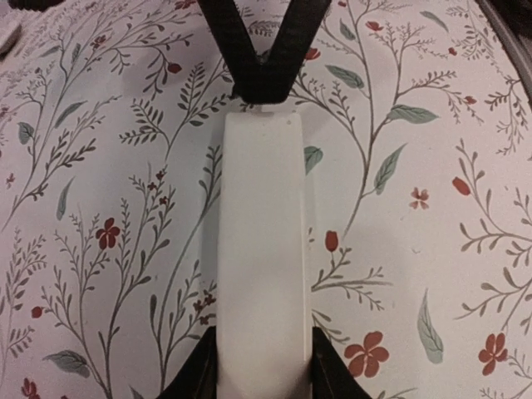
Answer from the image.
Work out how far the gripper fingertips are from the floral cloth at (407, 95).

136 millimeters

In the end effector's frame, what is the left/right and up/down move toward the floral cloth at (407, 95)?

right: 77 millimeters and up: 79 millimeters

